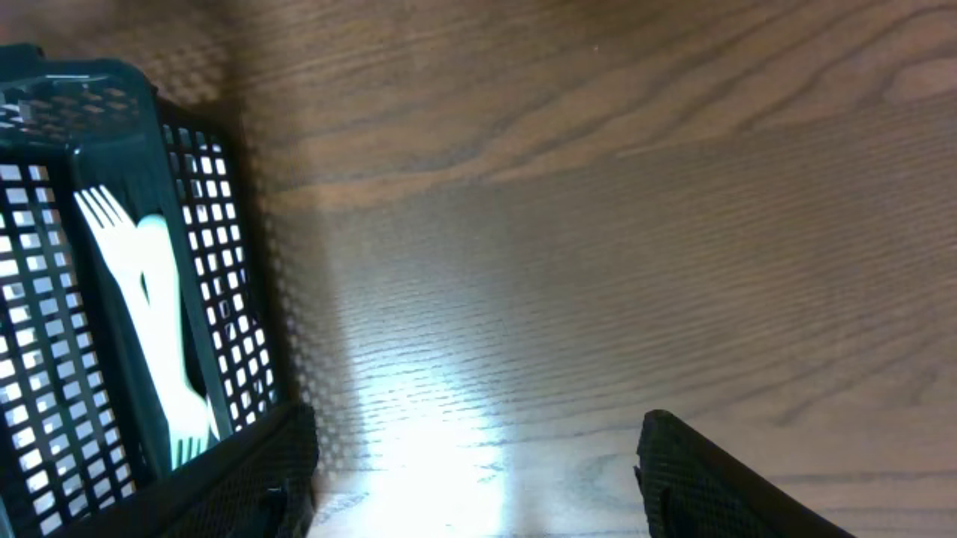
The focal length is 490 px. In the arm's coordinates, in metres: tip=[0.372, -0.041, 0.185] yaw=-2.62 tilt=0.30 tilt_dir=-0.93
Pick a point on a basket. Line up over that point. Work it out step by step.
Basket: pixel (94, 133)
Going straight down, the gripper lands at: (487, 283)
Error right in the picture ~ -0.222 m
Error up in the picture ~ 0.085 m
Picture right, in the arm's axes = (cos(yaw), sin(yaw)) = (cos(-2.62), sin(-2.62)) = (-0.867, -0.498)
Picture up, in the arm's axes = (-sin(yaw), cos(yaw)) = (0.498, -0.867)
Move = error right * picture right + error up * picture up = -0.222 * (-0.867, -0.498) + 0.085 * (0.498, -0.867) = (0.235, 0.037) m
Target = tip + move = (0.372, -0.041) + (0.235, 0.037) = (0.607, -0.004) m
Distance to move = sqrt(0.235**2 + 0.037**2) = 0.238 m
Lined up before moving (within 0.02 m)? 0.238 >= 0.02, so no
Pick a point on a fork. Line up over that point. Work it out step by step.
Fork: pixel (135, 245)
Going straight down, the gripper lands at: (487, 283)
Error right in the picture ~ -0.211 m
Error up in the picture ~ 0.021 m
Picture right, in the arm's axes = (cos(yaw), sin(yaw)) = (cos(-2.62), sin(-2.62)) = (-0.867, -0.498)
Picture up, in the arm's axes = (-sin(yaw), cos(yaw)) = (0.498, -0.867)
Move = error right * picture right + error up * picture up = -0.211 * (-0.867, -0.498) + 0.021 * (0.498, -0.867) = (0.193, 0.087) m
Target = tip + move = (0.372, -0.041) + (0.193, 0.087) = (0.565, 0.046) m
Distance to move = sqrt(0.193**2 + 0.087**2) = 0.212 m
Lined up before moving (within 0.02 m)? 0.212 >= 0.02, so no
